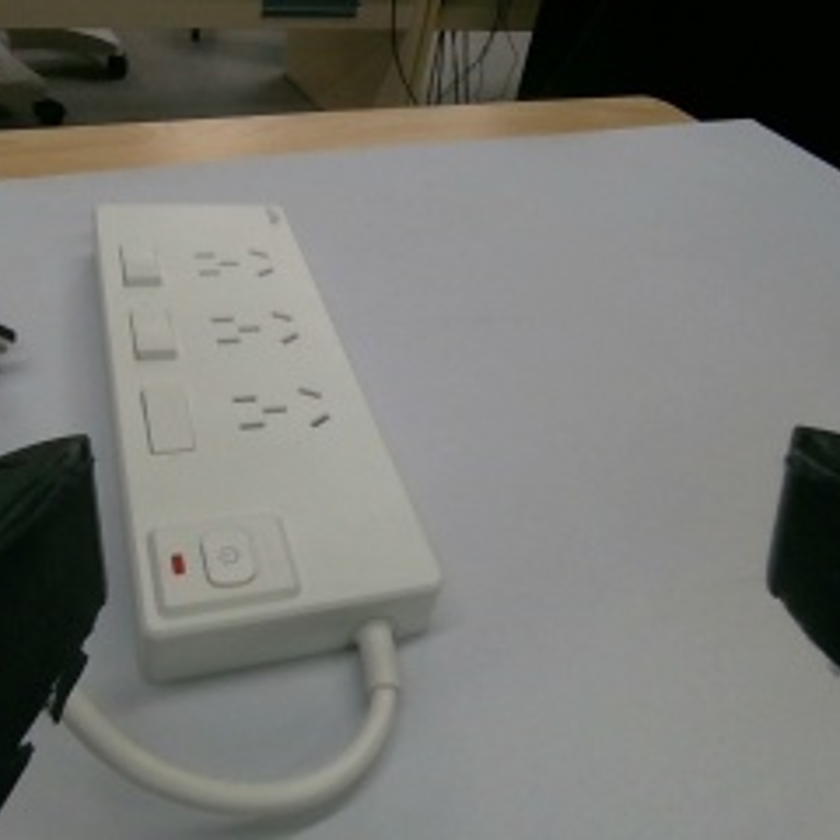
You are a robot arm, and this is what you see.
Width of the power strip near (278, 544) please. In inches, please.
3.3 inches.
